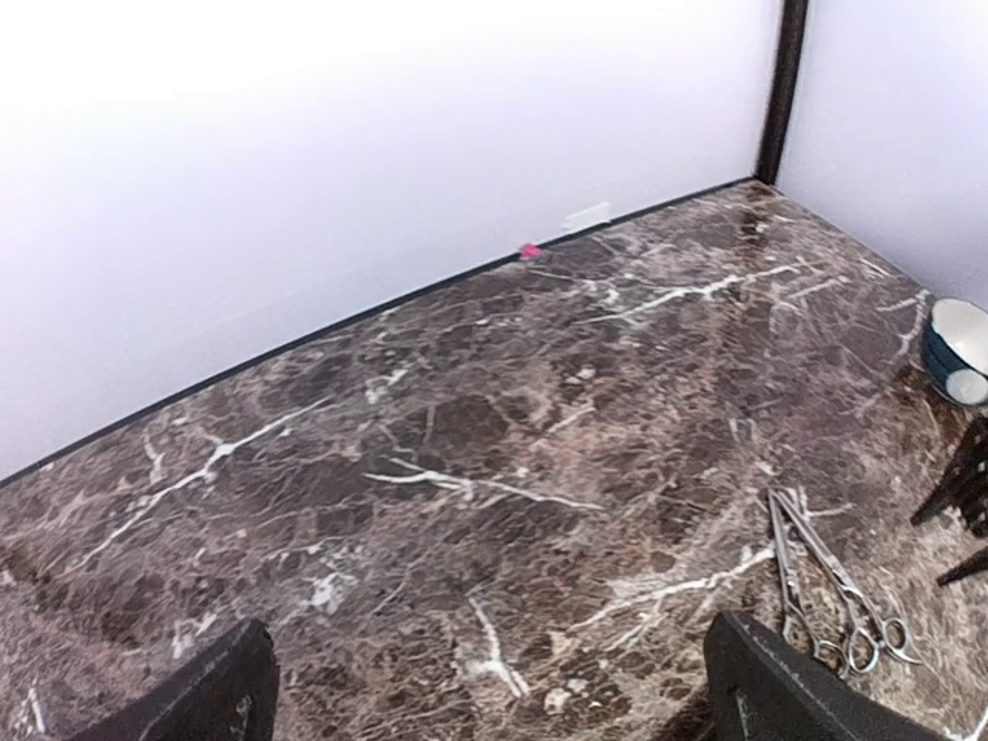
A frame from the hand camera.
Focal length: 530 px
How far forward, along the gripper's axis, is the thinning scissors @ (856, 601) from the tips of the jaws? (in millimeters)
Around 124 mm
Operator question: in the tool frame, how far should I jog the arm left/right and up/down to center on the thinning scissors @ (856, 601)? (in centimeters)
Right 24.8 cm / down 16.3 cm
